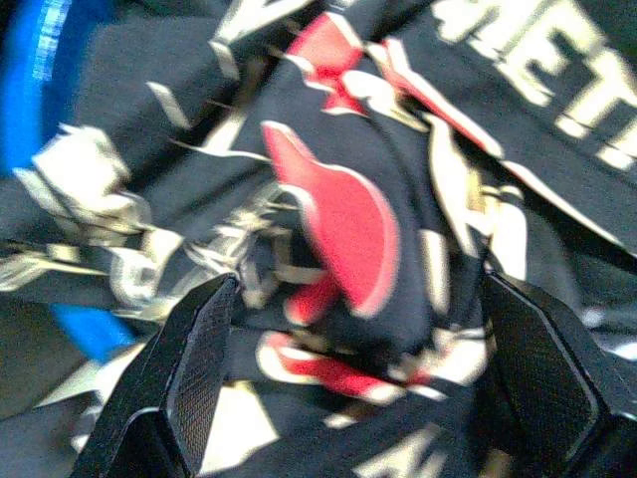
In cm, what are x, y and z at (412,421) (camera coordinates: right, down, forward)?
(2.4, 4.5, 9.8)

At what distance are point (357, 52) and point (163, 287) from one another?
96 mm

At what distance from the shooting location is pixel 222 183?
13.2 cm

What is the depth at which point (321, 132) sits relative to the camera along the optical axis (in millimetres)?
122

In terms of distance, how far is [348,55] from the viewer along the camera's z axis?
0.128m

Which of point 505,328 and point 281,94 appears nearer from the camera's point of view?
point 505,328

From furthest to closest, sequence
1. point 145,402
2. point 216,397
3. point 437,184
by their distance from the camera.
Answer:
point 437,184 > point 216,397 > point 145,402

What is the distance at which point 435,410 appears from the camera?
0.098 m

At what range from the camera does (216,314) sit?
95 millimetres

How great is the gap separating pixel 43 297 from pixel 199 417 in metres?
0.068

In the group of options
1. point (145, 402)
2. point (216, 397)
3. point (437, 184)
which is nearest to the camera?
point (145, 402)

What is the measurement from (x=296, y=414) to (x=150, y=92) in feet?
0.348

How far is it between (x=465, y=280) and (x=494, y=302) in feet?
0.037

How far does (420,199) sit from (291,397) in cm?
6.8

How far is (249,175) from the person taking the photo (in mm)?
132

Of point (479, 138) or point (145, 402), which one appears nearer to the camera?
point (145, 402)

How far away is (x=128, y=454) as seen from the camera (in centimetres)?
6.3

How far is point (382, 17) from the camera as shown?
0.125 m

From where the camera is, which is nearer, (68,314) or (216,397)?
(216,397)

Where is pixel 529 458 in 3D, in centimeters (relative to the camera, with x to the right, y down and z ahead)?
(5.1, 5.2, 9.6)

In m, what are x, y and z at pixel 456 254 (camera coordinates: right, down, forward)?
(0.038, 0.004, 0.108)

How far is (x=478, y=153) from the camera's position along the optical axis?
0.114m

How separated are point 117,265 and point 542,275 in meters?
0.126
